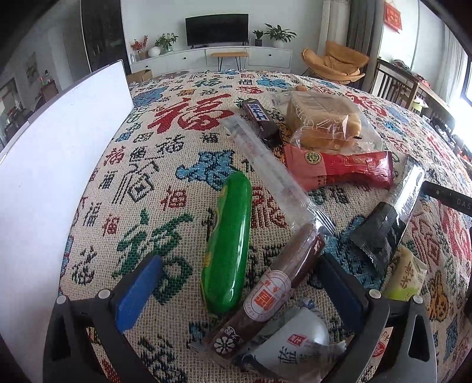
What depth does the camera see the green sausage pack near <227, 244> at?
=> ~96 mm
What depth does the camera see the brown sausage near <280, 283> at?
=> ~84 mm
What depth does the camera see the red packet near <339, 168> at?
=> ~129 mm
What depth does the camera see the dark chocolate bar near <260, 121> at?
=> ~177 mm
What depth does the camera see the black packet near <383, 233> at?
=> ~104 mm
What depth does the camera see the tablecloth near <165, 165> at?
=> ~162 mm
